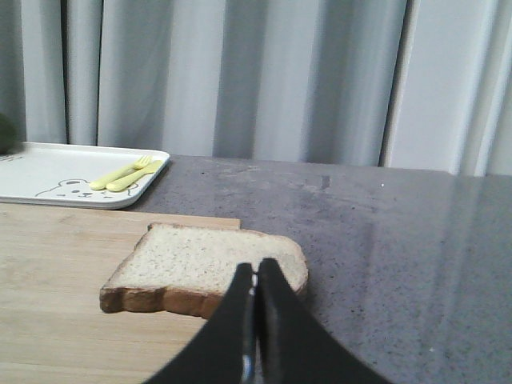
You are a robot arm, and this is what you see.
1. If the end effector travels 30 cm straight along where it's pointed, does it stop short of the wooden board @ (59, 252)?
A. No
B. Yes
A
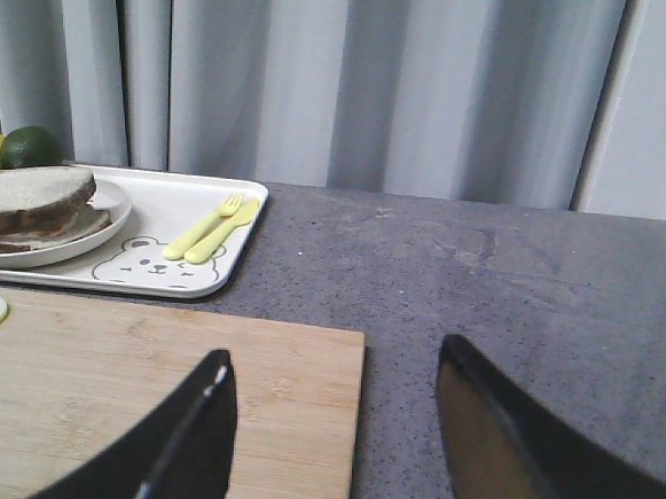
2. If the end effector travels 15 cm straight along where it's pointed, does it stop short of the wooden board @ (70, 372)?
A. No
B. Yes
B
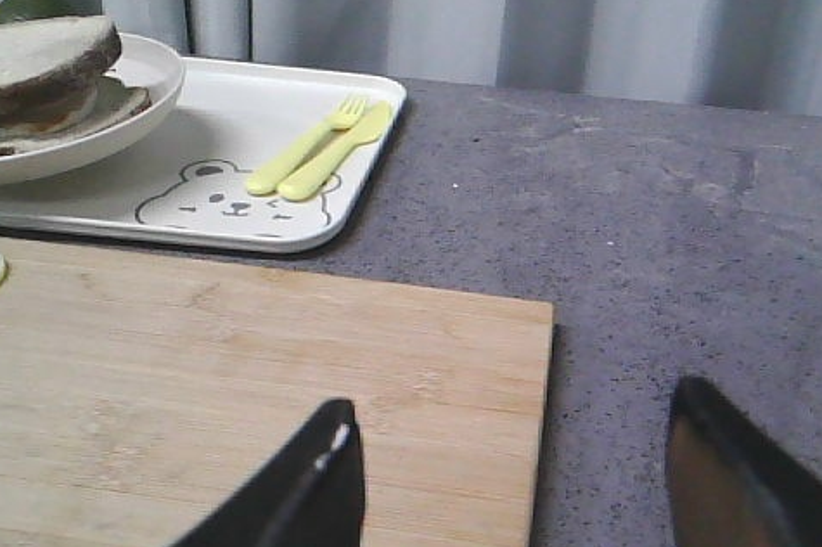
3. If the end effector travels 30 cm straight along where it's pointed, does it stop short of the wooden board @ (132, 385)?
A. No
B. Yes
A
